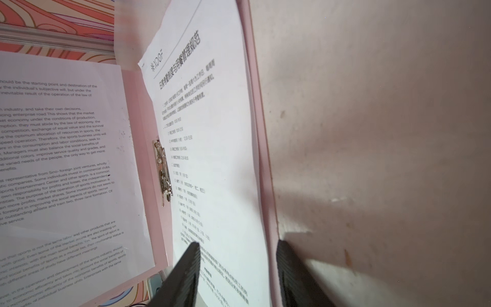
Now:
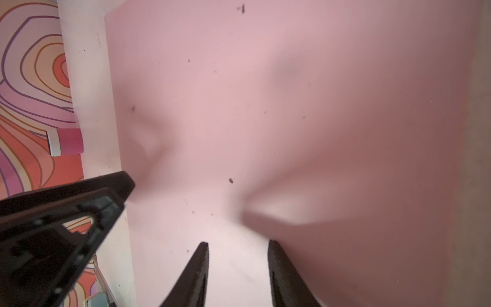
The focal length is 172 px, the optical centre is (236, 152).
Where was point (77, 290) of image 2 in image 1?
[140, 273]
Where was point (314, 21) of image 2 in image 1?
[211, 53]
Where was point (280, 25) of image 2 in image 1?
[201, 57]
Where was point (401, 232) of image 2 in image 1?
[263, 169]
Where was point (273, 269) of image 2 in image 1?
on the gripper
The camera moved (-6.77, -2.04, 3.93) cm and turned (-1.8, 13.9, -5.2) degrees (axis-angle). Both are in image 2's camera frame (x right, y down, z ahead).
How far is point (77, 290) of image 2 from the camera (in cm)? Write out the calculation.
Match in image 1: (140, 273)
Lens distortion: small, but non-square pixels can throw off triangulation
Depth by eye ≈ 52.7 cm
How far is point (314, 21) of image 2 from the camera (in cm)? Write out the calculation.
Match in image 1: (211, 53)
Lens distortion: small, but non-square pixels can throw off triangulation
Depth by eye ≈ 6.7 cm
